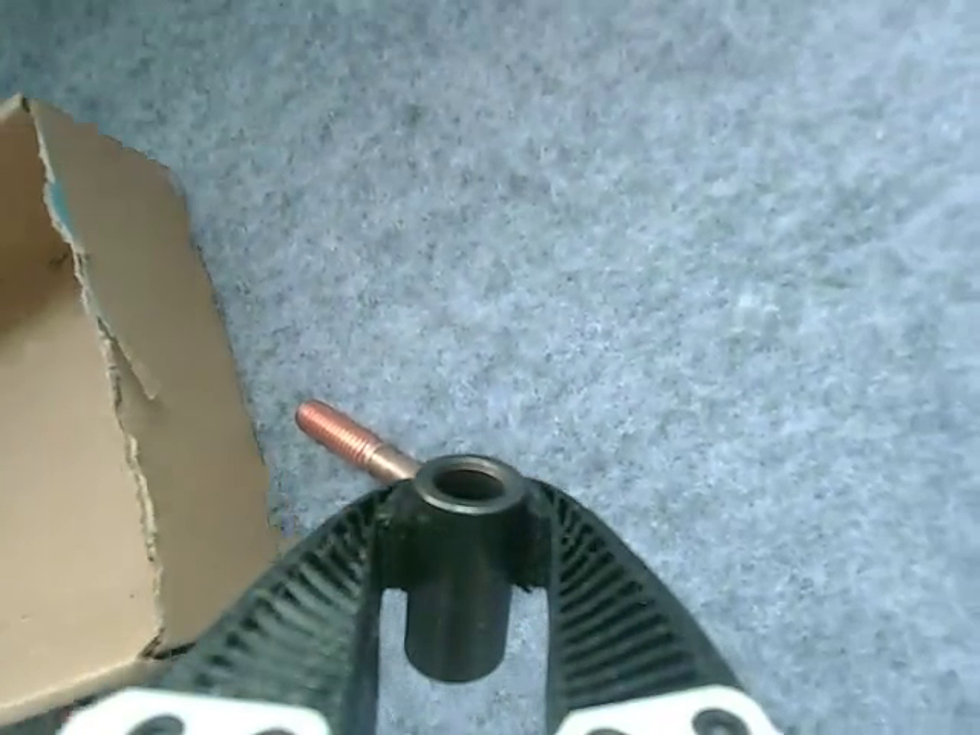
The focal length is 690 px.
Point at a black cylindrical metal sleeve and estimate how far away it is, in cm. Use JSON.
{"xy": [470, 585], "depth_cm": 11.1}
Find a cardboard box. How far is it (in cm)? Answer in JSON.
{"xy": [86, 267], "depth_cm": 16.9}
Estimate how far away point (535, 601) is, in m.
0.17
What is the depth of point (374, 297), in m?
0.20
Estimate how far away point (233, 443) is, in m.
0.20
